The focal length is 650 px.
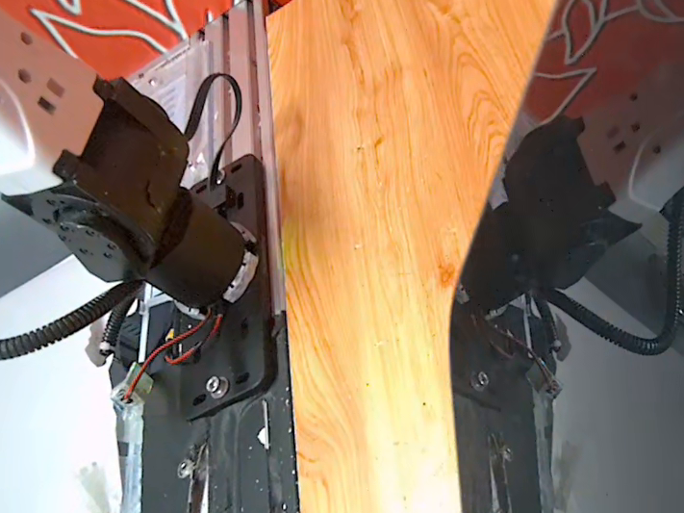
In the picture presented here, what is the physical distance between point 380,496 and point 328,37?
1.239 ft

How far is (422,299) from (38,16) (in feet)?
1.655

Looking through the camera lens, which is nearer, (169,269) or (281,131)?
(169,269)

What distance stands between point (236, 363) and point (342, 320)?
78mm

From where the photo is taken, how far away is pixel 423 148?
17.79 inches

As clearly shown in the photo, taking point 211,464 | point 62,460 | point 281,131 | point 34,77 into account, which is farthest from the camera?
point 281,131

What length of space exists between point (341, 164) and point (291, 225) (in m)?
0.055

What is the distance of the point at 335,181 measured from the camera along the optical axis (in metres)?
0.487

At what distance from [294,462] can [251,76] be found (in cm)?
34.7

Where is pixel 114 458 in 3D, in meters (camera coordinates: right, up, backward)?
(-0.148, -0.131, -0.474)

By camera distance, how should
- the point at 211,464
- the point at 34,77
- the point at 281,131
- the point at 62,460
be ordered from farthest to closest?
1. the point at 281,131
2. the point at 62,460
3. the point at 211,464
4. the point at 34,77

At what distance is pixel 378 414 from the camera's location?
0.369 meters

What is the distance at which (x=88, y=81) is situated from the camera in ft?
1.279

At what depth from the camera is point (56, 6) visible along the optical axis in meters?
0.695

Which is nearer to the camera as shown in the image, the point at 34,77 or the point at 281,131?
the point at 34,77

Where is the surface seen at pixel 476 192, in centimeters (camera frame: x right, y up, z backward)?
(8.7, 3.7, -40.5)

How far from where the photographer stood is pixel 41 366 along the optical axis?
1.887 feet

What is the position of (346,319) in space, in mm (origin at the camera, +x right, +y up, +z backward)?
(6, -38, -416)

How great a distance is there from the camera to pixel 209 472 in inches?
16.60

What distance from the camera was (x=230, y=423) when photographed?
17.01 inches

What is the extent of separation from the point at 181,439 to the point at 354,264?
15.4 centimetres

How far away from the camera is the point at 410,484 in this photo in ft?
1.099
